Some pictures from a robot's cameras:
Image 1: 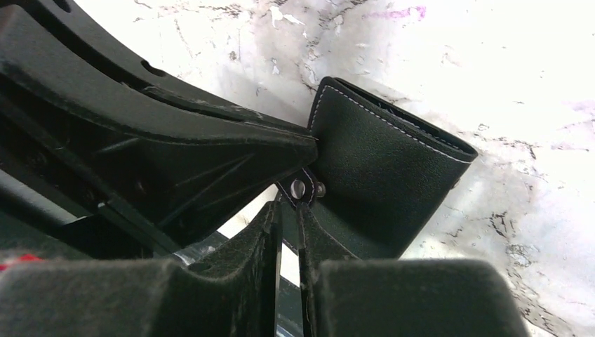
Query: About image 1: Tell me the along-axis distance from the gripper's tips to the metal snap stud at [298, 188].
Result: The metal snap stud at [298, 188]: 0.018 meters.
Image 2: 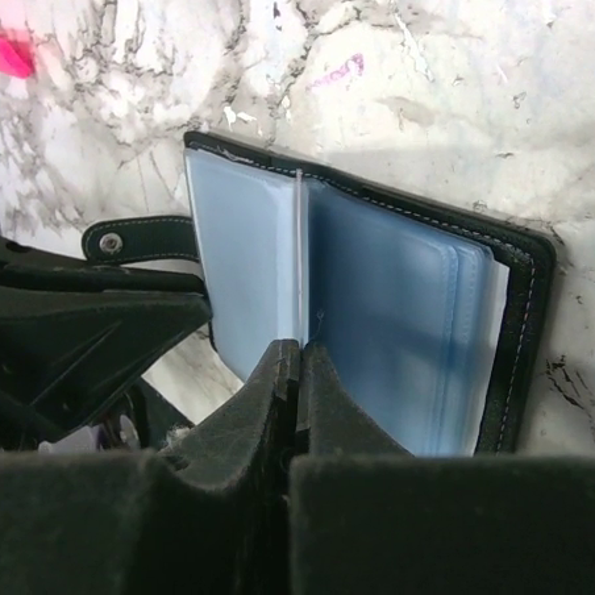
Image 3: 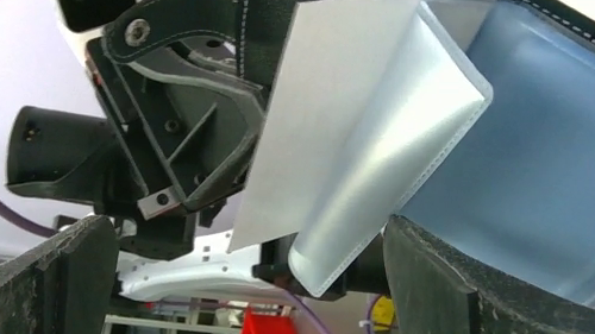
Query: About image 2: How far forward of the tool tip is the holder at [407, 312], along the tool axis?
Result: The holder at [407, 312] is 0.015 meters ahead.
